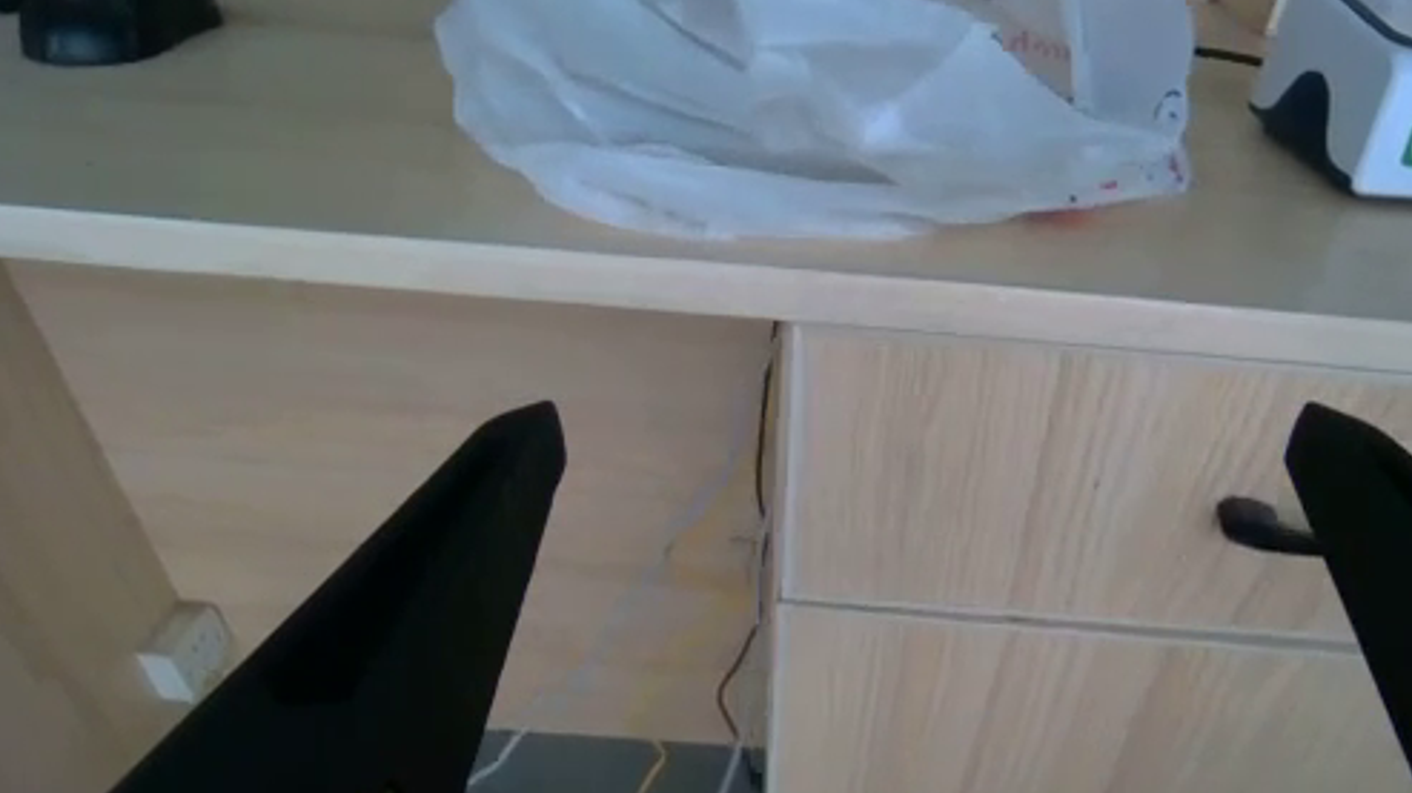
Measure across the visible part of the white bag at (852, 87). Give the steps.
Actual size: about 27.1 cm
Edge pixels: (456, 87), (1181, 87)
Apparent size = 1181 - 456 = 725 px
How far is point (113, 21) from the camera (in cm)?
40.1
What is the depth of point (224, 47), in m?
0.438
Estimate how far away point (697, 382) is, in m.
0.865
